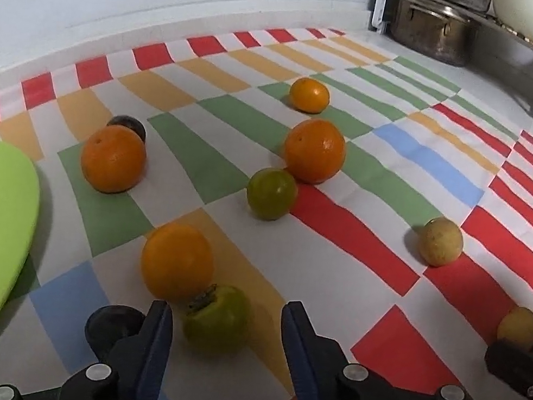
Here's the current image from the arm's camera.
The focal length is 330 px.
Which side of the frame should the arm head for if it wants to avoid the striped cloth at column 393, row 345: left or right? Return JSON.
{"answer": "left"}
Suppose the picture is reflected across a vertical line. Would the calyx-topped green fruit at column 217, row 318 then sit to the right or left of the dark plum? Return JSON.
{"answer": "left"}
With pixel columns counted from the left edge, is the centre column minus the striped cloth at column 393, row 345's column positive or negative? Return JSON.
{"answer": "negative"}
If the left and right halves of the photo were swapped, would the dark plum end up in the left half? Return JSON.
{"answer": "no"}
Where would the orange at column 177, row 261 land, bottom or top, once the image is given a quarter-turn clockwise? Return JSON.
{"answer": "top"}
